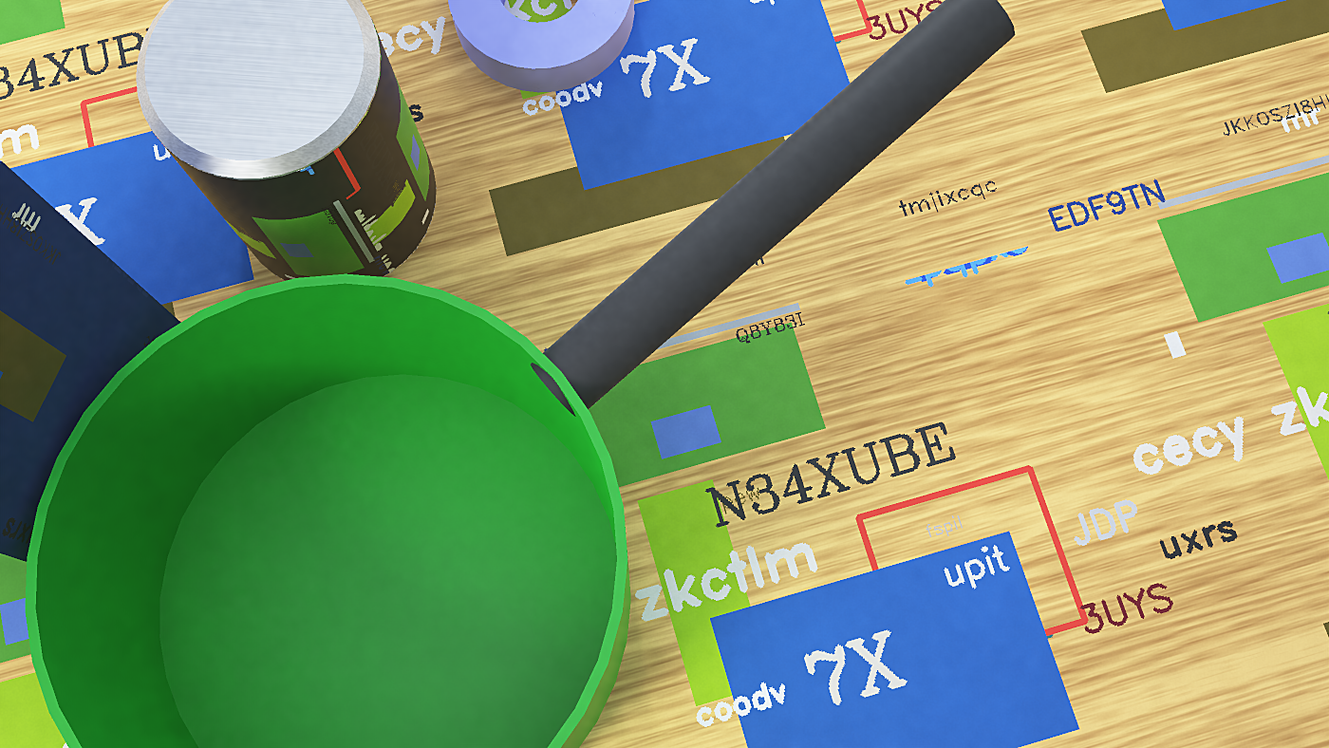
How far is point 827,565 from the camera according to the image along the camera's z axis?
496mm

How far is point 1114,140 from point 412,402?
27.8 cm

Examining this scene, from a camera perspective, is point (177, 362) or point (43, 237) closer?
point (43, 237)

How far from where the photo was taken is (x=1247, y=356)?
1.687 ft

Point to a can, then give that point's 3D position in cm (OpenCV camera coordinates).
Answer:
(290, 130), at (-11.0, -7.2, 42.3)

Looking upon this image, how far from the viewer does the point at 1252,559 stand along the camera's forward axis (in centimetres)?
49.4

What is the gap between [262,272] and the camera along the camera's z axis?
52.8 cm

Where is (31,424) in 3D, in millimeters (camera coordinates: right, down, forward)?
(-177, 14, 399)

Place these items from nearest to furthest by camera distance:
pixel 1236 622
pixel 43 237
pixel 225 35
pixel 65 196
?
1. pixel 43 237
2. pixel 225 35
3. pixel 1236 622
4. pixel 65 196

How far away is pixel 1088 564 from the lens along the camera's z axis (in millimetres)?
495

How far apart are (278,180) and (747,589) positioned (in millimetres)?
206

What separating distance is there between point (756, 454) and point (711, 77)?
0.486ft

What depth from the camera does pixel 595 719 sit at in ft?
1.53

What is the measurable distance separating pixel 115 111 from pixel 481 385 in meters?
0.18

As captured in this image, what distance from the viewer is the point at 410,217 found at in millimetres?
504

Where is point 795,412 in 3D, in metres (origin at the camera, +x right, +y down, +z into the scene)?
(0.047, 0.014, 0.511)

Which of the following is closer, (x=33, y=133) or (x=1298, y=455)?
(x=1298, y=455)

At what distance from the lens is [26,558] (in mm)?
422
